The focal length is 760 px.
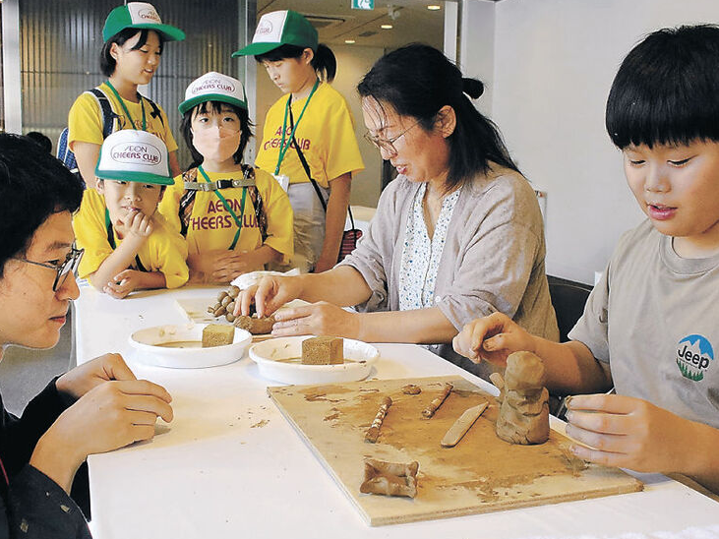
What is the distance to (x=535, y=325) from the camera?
2.11m

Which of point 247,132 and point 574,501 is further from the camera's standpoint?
point 247,132

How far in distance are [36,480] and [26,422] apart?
400 mm

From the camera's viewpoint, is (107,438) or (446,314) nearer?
(107,438)

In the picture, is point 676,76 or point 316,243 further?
point 316,243

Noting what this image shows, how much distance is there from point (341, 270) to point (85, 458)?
1.35m

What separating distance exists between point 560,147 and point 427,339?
4043 mm

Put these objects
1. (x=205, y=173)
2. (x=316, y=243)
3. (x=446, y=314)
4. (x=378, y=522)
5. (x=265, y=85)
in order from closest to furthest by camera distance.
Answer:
(x=378, y=522) < (x=446, y=314) < (x=205, y=173) < (x=316, y=243) < (x=265, y=85)

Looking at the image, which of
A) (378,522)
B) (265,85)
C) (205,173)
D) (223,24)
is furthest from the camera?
(265,85)

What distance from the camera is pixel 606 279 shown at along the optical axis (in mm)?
1672

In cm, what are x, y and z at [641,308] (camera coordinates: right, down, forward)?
(55, 8, 149)

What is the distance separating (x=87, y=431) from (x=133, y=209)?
59.3 inches

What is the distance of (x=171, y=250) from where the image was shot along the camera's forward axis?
2749 millimetres

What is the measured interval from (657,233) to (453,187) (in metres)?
0.74

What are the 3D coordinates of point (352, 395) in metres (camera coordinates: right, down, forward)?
(-0.01, 0.24, 1.47)

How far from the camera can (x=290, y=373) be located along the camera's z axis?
5.24ft

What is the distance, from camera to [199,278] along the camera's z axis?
295cm

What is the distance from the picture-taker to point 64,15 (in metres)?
5.48

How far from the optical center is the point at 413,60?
81.4 inches

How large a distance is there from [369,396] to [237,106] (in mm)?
1853

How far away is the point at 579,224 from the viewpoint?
5489mm

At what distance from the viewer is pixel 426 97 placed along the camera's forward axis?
2063 mm

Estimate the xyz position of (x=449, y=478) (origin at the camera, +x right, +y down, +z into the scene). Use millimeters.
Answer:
(130, 300, 1097)
